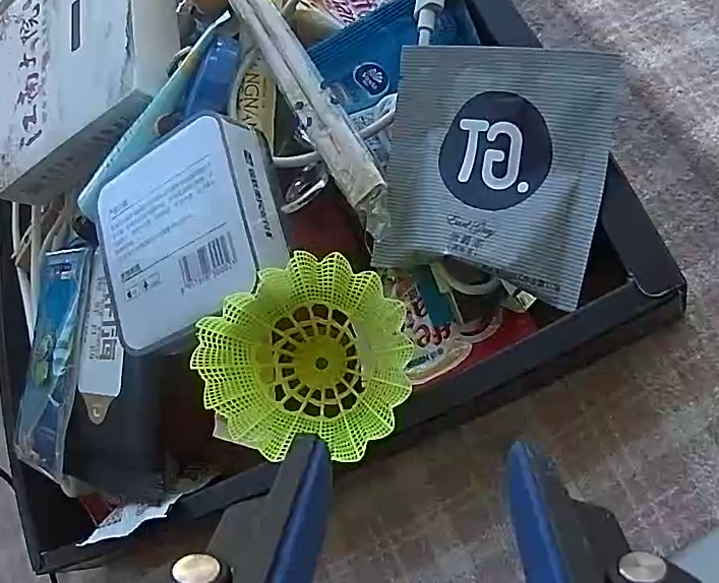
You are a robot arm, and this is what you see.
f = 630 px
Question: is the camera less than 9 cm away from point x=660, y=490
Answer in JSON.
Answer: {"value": false}

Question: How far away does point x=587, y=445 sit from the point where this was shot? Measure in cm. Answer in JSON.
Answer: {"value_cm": 19.9}

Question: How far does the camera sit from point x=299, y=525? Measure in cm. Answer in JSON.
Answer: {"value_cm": 9.3}

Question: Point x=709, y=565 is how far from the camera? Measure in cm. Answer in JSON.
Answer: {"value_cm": 16.9}

